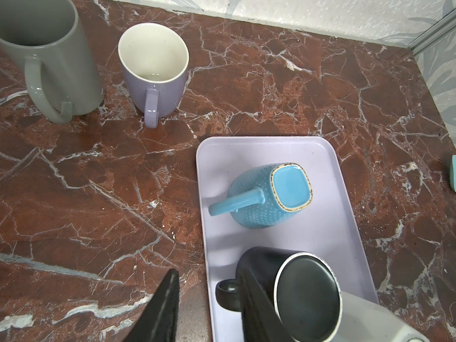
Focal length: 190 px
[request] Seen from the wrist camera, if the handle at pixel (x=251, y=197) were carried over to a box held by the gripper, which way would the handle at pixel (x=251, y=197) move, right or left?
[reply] left
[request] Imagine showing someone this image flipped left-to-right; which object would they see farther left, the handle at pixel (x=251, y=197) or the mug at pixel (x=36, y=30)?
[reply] the handle
